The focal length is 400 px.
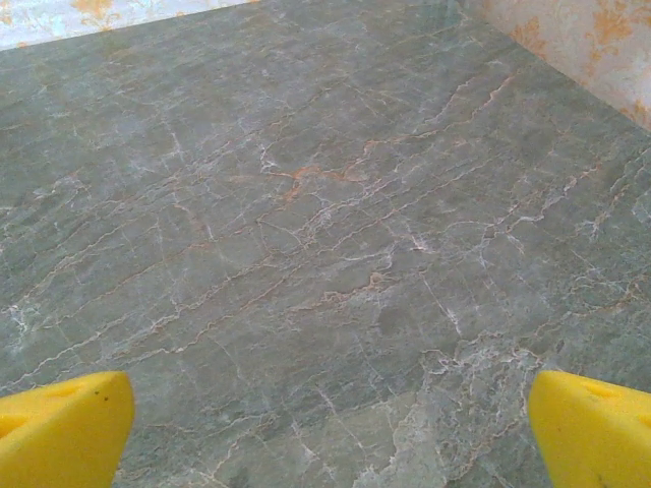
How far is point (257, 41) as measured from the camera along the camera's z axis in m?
0.337

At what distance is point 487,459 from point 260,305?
105 mm

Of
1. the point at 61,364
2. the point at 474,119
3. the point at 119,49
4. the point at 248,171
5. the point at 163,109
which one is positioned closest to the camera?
the point at 61,364

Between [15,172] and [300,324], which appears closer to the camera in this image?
[300,324]

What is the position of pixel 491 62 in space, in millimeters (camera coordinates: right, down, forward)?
(122, -134, 297)

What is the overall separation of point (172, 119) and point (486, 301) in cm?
22.9

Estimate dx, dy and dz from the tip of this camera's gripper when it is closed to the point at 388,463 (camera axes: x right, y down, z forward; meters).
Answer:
(0.020, 0.041, 0.042)

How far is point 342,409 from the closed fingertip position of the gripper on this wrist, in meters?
0.061

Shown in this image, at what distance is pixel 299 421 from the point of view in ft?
0.477

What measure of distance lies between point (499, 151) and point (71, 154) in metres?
0.266

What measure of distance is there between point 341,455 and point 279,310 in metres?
0.063

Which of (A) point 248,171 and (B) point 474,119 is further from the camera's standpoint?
(B) point 474,119

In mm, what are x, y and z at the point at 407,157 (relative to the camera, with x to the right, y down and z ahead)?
(46, -49, 234)

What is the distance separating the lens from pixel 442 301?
0.173 meters

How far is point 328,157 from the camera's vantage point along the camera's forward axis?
23.7 cm

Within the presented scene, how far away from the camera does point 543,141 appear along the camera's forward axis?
0.236 meters

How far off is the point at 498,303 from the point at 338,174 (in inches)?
4.32

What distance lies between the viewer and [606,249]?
186mm

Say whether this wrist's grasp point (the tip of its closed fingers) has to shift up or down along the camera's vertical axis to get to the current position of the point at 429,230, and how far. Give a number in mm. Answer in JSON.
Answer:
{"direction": "up", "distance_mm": 40}

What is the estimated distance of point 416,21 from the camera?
345mm

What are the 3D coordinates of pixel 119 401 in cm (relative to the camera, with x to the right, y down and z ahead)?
(-4.7, 3.6, 8.9)

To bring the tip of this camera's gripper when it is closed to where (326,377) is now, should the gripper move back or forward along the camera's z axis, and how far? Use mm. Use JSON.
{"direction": "forward", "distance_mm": 62}

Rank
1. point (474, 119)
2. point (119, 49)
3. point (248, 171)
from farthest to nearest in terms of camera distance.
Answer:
point (119, 49), point (474, 119), point (248, 171)

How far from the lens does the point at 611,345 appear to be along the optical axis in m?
0.157

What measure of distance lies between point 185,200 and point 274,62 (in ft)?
0.505

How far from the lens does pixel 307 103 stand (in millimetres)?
275

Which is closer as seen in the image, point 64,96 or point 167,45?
point 64,96
